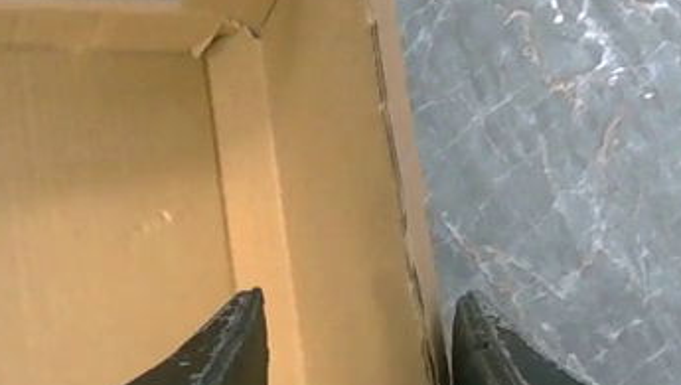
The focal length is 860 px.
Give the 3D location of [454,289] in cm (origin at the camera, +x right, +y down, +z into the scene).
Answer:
(4.2, 3.5, 30.8)

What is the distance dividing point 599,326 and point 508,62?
0.104 m

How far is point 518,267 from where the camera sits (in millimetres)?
312

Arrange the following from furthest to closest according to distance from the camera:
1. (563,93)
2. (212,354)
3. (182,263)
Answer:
(563,93), (182,263), (212,354)

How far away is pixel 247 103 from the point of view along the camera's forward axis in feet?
0.925

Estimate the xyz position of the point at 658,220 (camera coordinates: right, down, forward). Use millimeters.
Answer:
(122, 11, 322)

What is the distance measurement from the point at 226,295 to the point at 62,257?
0.055m

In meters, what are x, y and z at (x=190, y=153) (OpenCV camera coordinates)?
(-0.051, -0.013, 0.294)

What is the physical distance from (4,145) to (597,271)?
0.212 m

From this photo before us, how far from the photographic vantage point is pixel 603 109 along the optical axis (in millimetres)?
321

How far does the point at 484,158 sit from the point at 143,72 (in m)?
0.125

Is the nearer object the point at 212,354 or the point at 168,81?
the point at 212,354

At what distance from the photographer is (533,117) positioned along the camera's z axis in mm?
316

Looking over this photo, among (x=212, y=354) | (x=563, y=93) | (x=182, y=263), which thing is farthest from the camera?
(x=563, y=93)

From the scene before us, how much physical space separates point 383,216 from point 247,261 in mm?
126

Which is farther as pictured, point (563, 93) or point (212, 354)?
point (563, 93)

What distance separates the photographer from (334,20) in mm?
180

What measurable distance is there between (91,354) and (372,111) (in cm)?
15.5

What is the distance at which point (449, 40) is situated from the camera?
12.33 inches

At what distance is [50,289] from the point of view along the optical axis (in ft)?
0.903

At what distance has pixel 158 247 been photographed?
0.287 metres

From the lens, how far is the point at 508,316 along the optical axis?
1.018 ft
